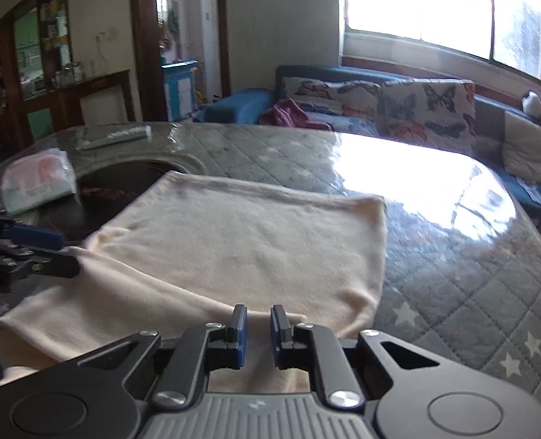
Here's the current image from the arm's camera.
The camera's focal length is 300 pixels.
How far away from the viewer does the point at (268, 92) sit in inches? Round it. Answer: 69
What's the length of the vector from the point at (268, 92) to the point at (425, 72) in inches? Round it. Answer: 49
How much farther away does the point at (131, 77) sit than the point at (71, 157) in inches? Round it. Answer: 65
More than 1 inch between the camera and the point at (129, 372)? Write 1 for yes and 0 for no. Answer: 1
Find the depth of the point at (425, 72). I need it in inches. Round it. Answer: 73
